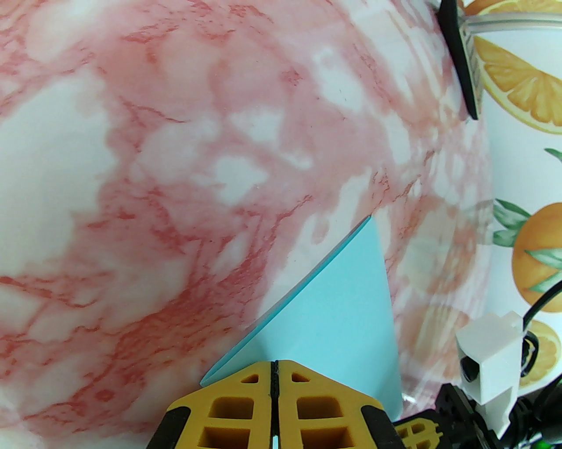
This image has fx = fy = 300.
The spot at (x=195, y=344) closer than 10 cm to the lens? Yes
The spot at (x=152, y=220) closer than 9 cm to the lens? Yes
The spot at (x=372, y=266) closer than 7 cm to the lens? No
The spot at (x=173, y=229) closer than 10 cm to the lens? Yes
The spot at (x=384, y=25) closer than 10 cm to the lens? No
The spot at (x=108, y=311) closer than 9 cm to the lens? Yes
